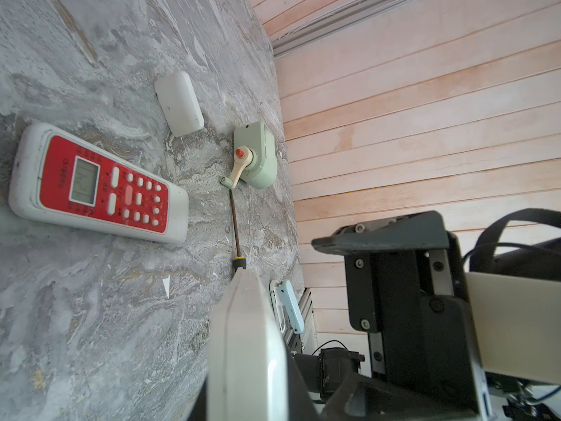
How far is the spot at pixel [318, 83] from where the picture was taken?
approximately 747 millimetres
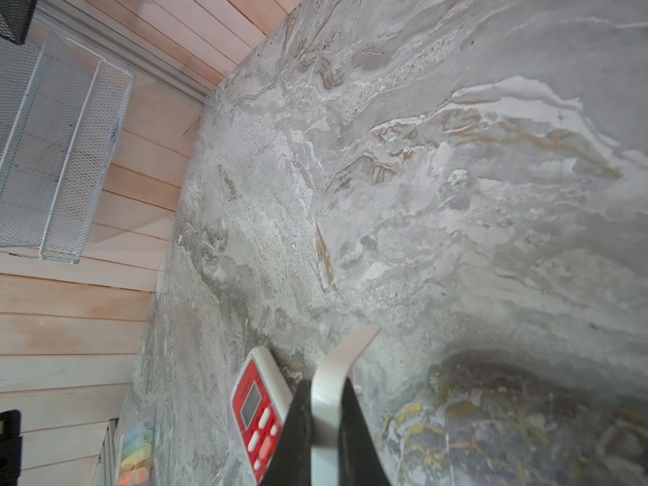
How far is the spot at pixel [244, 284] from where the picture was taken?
approximately 279 millimetres
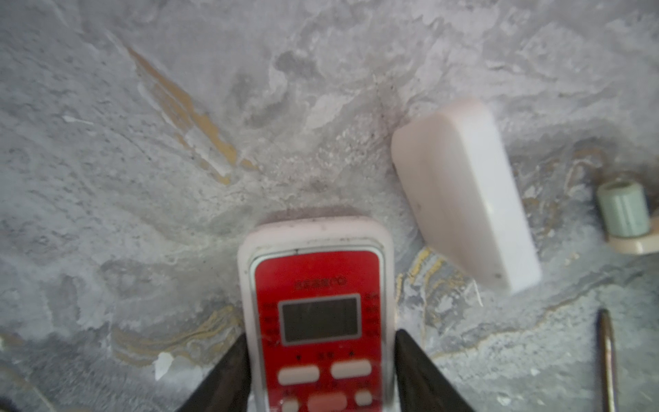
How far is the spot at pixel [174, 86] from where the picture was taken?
approximately 81 millimetres
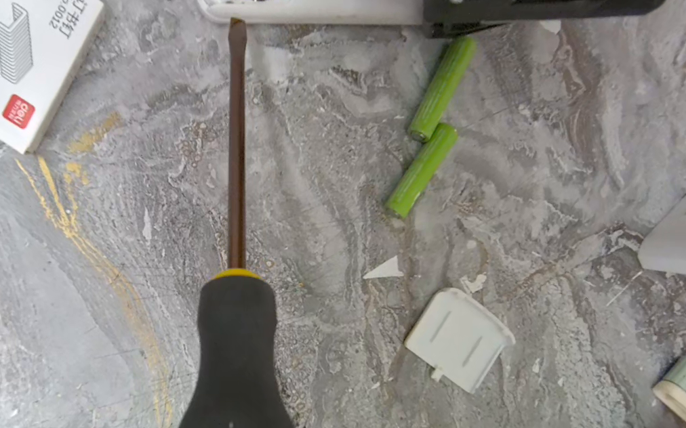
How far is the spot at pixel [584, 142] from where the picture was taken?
approximately 269 millimetres
